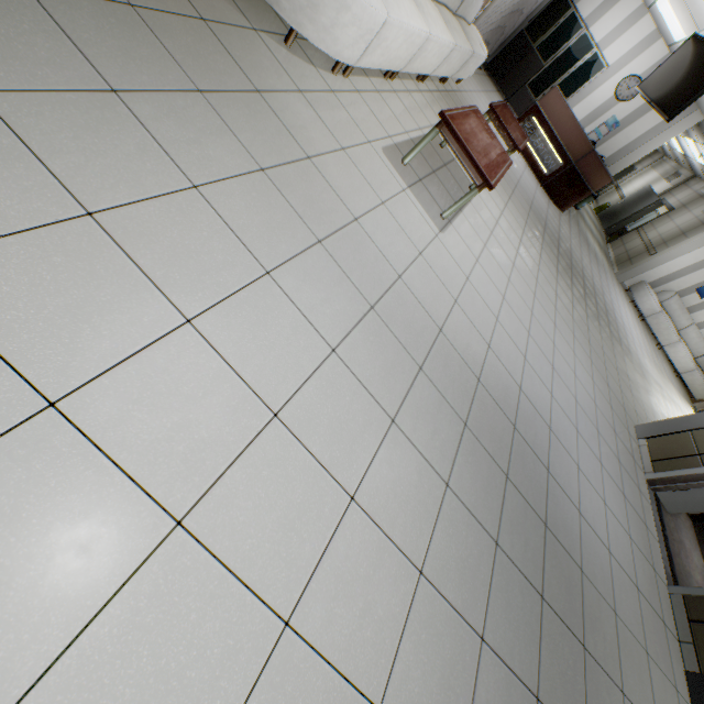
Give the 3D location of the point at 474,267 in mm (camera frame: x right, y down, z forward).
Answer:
(1245, -854, 3572)

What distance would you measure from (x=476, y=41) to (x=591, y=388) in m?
5.86

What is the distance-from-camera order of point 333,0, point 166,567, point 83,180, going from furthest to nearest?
point 333,0 > point 83,180 > point 166,567

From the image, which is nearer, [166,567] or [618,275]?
[166,567]

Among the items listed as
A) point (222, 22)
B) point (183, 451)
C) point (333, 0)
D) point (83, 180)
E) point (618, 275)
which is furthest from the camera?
point (618, 275)

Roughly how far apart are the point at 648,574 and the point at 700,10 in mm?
9053

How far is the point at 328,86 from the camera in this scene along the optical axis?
9.76 ft

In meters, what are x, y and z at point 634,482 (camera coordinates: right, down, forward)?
(3.44, 1.59, 4.30)

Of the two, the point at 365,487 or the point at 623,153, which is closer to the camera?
the point at 365,487

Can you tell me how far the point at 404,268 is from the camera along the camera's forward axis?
262 cm

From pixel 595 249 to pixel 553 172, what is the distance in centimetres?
414

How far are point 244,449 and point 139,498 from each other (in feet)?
1.18

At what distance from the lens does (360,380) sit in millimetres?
1854

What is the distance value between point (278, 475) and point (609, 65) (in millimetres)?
13369

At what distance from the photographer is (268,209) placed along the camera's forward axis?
1.90 m

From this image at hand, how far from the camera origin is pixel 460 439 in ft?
7.36

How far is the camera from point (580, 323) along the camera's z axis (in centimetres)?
569

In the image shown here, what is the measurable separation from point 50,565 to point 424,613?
1405 millimetres

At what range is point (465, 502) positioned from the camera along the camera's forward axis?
2.04 meters

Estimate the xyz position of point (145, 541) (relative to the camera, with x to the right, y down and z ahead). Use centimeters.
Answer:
(-59, 55, 101)

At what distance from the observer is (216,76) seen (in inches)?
80.5

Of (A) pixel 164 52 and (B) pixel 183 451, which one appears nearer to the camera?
(B) pixel 183 451

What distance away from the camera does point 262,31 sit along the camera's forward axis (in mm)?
2602
